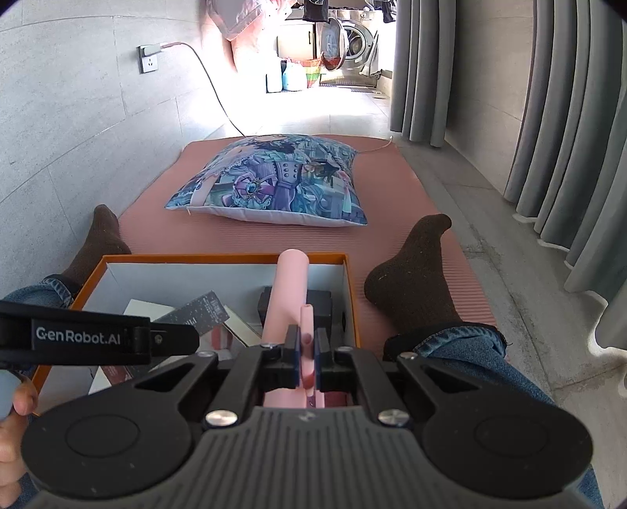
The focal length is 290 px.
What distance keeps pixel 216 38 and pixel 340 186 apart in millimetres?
1181

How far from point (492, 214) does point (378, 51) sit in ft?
8.094

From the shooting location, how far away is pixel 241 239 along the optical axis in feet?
1.699

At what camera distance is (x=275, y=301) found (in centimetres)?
18.6

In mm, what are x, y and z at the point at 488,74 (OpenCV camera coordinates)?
(543, -574, 625)

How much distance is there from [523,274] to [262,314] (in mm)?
466

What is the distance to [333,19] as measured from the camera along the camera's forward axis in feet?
6.199

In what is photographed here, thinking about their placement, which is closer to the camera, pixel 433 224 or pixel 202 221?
pixel 433 224

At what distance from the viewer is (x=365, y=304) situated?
0.394m

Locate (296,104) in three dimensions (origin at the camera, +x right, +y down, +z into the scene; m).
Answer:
(-0.076, -0.980, 1.623)

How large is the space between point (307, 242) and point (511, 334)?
36.4 cm

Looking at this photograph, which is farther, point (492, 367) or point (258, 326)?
point (258, 326)

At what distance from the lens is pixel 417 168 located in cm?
78.4

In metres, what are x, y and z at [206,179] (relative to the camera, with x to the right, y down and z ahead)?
(-0.182, -0.152, 0.489)

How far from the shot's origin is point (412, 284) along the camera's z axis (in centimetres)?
33.9

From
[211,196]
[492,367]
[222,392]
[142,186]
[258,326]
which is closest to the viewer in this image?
[222,392]

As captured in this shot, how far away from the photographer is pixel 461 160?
2.847 feet

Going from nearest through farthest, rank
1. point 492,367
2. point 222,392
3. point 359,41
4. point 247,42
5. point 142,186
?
point 222,392 < point 492,367 < point 142,186 < point 247,42 < point 359,41

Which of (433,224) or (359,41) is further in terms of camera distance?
(359,41)

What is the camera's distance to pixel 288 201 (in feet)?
1.543

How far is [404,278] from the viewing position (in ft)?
1.150

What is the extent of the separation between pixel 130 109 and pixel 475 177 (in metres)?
0.999

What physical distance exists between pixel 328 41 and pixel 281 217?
8.269 ft
